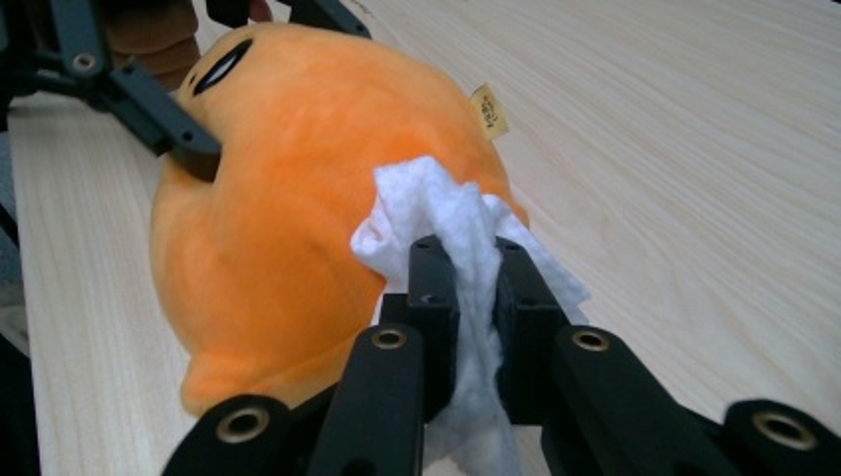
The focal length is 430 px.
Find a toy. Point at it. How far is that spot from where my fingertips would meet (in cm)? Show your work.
Where the fingertips would meet: pixel (454, 263), depth ≈ 11.2 cm
Toy: pixel (320, 108), depth ≈ 12.5 cm
Ahead = object depth - fingertip depth = 12.5 - 11.2 = 1.3 cm
Right of the fingertips ≈ -3.8 cm
Down from the fingertips ≈ -4.4 cm
Distance = √(ahead² + right² + down²) = √(1.3² + (-3.8)² + (-4.4)²) = 6.0 cm
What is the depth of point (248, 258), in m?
0.121
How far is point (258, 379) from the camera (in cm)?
9.9
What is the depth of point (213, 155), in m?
0.133
